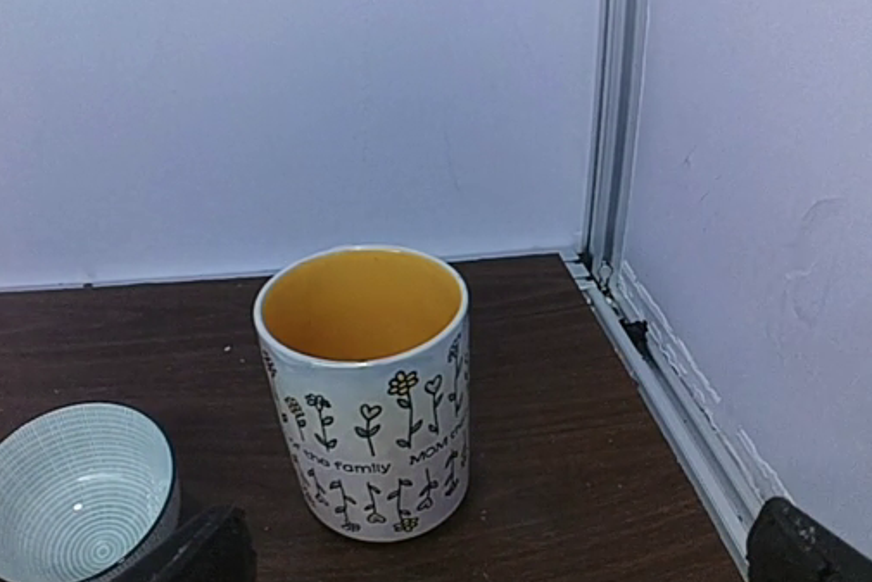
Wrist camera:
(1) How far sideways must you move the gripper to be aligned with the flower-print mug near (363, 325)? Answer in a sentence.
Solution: It comes to 6.2cm left.
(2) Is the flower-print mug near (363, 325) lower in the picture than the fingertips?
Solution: No.
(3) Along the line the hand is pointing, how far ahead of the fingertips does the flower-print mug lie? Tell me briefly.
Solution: 17.1cm along the approach axis.
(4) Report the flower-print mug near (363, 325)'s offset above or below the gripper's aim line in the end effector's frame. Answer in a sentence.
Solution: It's 6.5cm down.
